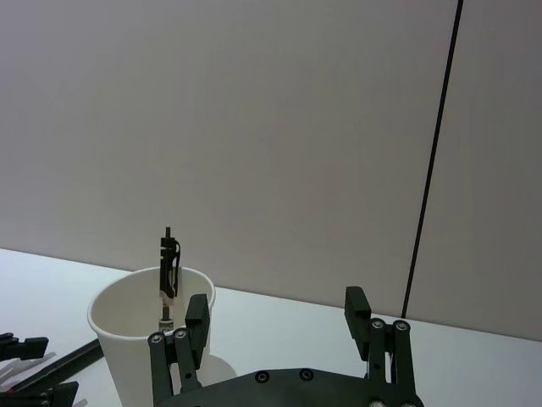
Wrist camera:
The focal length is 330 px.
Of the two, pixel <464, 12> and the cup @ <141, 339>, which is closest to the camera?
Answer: The cup @ <141, 339>.
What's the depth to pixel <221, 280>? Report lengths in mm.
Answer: 447 mm.
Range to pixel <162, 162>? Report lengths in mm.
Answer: 412 mm.
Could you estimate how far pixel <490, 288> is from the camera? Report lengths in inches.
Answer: 13.8 in.
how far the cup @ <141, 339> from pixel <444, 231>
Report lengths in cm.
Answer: 30.0 cm.
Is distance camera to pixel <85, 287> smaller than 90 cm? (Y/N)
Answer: Y.
